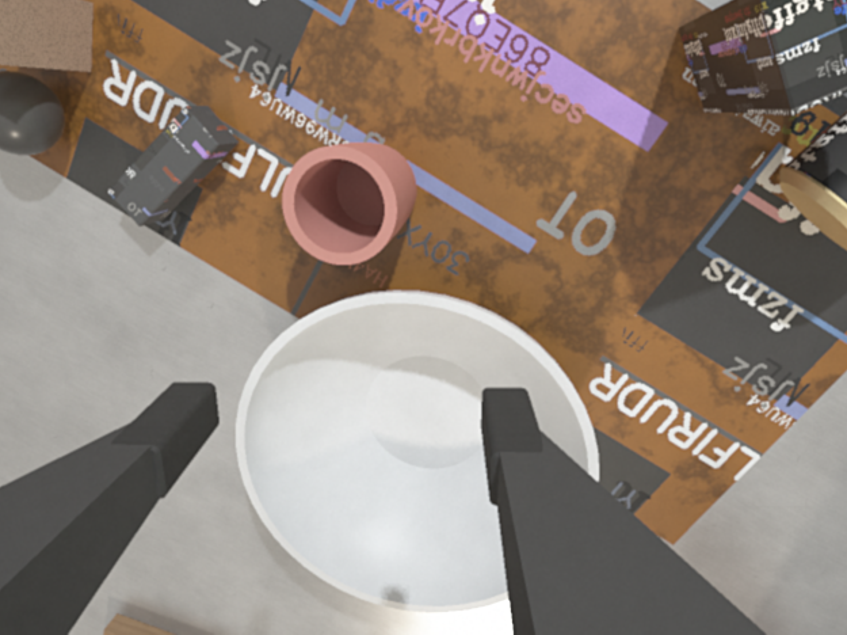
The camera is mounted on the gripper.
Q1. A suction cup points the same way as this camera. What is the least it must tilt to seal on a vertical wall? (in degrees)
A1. 68

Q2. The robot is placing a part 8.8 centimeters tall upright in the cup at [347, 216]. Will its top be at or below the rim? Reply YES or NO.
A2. NO

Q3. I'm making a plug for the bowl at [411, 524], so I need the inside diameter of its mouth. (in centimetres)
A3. 16.7

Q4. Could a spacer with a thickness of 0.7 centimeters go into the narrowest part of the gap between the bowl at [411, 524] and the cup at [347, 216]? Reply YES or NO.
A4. YES

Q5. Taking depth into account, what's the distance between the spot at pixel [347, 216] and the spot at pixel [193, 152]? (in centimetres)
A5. 7.9

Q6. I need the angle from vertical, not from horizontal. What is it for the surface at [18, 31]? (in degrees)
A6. 0

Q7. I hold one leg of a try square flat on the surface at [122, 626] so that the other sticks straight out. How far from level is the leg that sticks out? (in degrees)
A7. 0

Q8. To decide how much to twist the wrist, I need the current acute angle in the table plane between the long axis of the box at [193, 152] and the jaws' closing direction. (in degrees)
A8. 40

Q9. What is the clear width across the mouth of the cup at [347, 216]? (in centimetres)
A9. 3.9

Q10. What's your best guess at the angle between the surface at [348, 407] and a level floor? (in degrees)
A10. 32

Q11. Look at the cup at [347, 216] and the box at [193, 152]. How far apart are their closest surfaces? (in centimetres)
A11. 4.9

